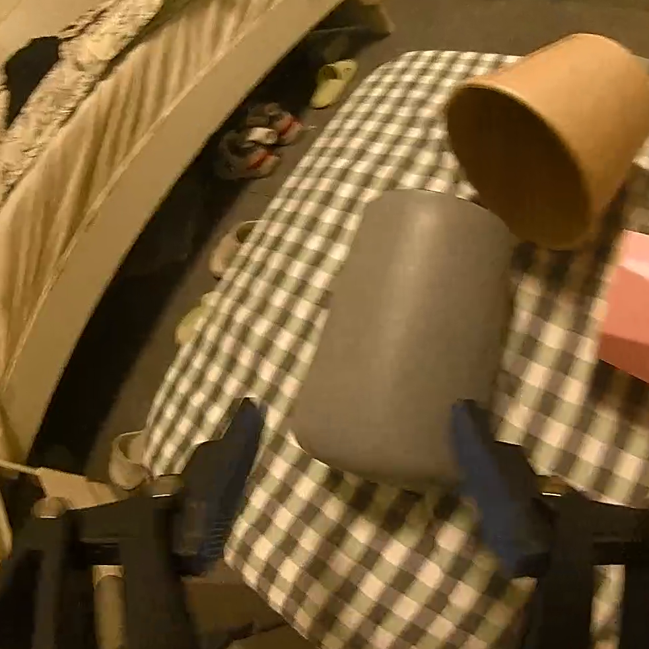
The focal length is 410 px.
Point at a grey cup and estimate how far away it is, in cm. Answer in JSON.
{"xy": [405, 341], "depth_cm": 12.3}
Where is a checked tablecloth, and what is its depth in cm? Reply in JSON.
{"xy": [392, 566], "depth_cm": 14.7}
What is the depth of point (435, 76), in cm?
27.2
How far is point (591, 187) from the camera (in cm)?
12.7
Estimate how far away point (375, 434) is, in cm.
11.5
